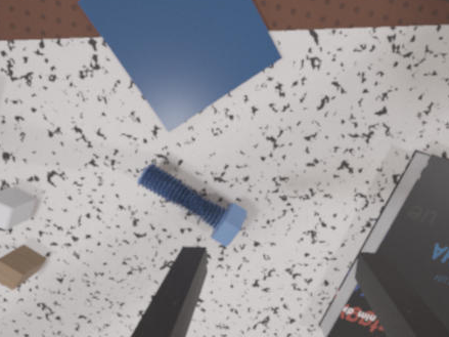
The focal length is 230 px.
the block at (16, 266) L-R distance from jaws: 212 millimetres to the left
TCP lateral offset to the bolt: 59 millimetres to the left
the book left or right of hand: right
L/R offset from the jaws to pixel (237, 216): 26 millimetres to the left
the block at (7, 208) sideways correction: 202 millimetres to the left
